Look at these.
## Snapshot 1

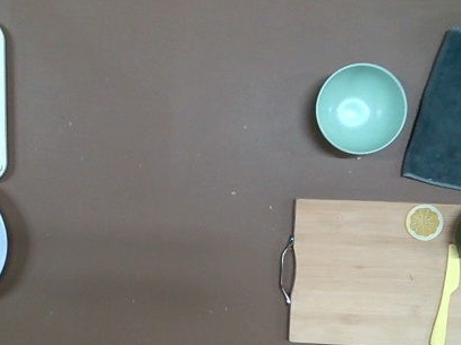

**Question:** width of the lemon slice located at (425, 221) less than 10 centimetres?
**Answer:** Yep.

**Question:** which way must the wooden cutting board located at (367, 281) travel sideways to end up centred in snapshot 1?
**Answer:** Left.

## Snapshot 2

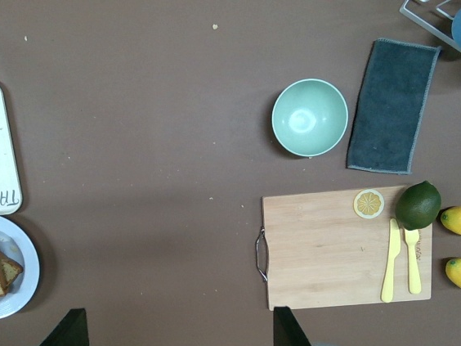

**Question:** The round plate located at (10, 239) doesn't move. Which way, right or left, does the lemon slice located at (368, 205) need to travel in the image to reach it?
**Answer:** Left.

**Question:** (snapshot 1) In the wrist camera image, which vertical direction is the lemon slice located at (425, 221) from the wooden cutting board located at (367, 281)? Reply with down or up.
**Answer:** Up.

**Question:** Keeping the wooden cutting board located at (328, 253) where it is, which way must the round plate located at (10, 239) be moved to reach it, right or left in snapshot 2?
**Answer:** Right.

